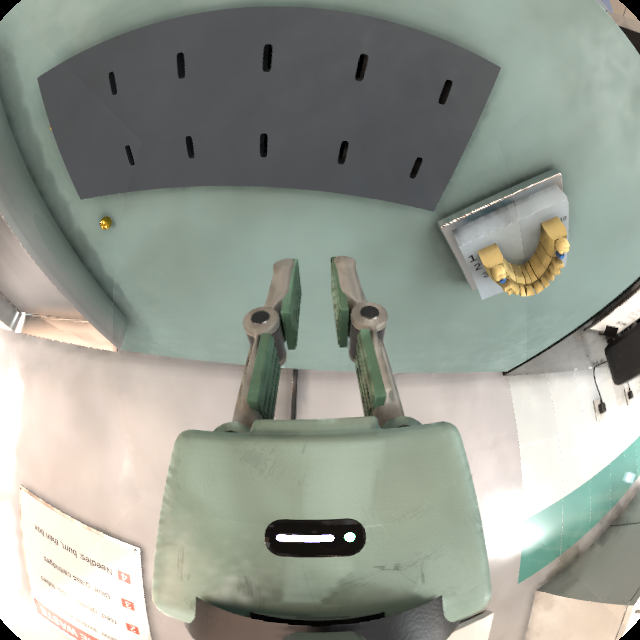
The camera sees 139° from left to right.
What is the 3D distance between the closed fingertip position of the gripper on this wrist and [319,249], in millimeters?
99

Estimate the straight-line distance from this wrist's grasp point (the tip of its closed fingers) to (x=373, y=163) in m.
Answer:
0.084

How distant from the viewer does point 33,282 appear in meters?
0.229

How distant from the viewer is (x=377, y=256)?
0.749ft

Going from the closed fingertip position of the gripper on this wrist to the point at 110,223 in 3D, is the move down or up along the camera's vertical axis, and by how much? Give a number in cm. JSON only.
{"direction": "up", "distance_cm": 7.2}

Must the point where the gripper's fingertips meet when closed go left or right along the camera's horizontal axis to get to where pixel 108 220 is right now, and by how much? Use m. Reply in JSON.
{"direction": "left", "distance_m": 0.186}

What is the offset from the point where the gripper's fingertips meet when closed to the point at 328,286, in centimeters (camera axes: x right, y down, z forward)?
(1.1, -2.0, 13.3)

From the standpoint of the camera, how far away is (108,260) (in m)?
0.220

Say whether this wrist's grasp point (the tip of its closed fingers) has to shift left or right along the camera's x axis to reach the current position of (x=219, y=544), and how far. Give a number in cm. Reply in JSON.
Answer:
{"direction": "left", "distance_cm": 1.7}

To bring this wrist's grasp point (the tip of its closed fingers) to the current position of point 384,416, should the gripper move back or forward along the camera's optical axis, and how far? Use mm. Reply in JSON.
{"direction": "back", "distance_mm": 57}

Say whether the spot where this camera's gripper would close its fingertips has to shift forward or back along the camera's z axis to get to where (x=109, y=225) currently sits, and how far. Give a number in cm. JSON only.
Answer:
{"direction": "forward", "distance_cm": 3.8}

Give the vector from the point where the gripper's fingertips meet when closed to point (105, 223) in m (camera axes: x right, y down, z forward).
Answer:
(-0.187, -0.071, 0.033)

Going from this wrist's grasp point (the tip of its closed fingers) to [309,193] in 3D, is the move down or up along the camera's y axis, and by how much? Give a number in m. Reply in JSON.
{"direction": "up", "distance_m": 0.075}

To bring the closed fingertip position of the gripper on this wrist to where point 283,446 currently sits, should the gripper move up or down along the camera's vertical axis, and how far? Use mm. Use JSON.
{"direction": "down", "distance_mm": 42}

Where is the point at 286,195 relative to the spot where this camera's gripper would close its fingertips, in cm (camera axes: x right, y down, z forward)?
(-2.2, -7.5, 3.8)

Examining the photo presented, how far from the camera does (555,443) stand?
486mm

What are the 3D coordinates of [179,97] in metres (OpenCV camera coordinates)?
(-0.074, -0.118, 0.090)
